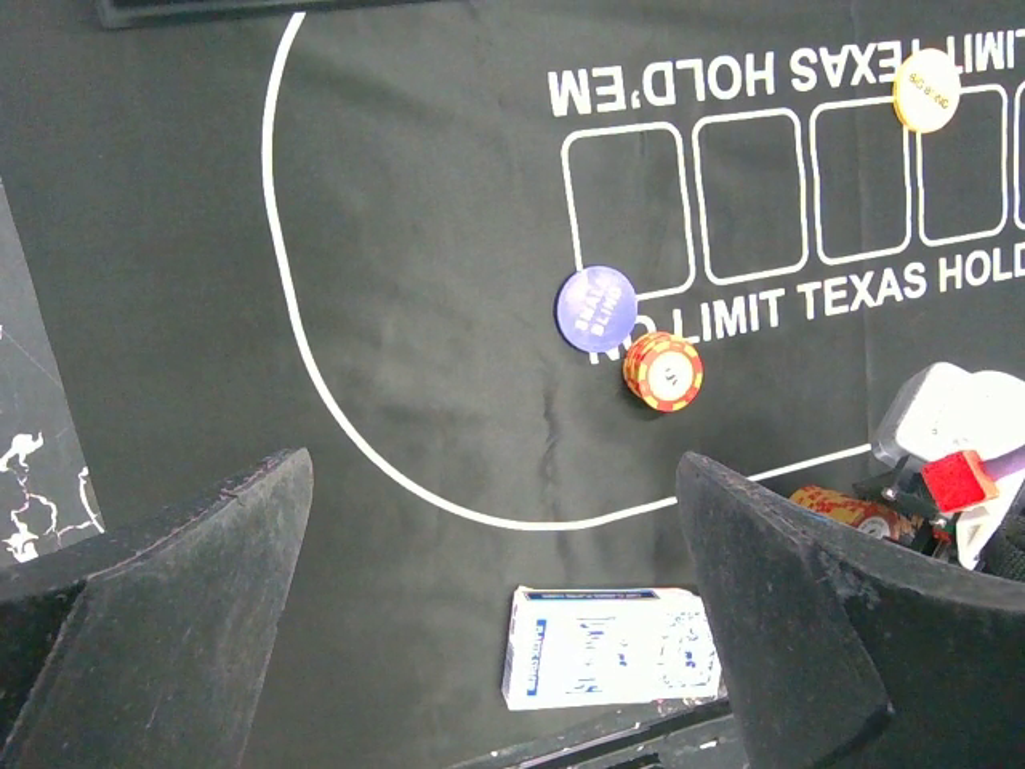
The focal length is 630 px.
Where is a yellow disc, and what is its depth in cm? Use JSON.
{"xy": [926, 84], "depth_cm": 38.0}
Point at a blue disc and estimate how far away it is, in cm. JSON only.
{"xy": [596, 308], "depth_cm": 34.8}
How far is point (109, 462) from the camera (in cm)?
30.0
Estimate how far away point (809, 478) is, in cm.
40.7
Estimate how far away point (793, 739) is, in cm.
8.9
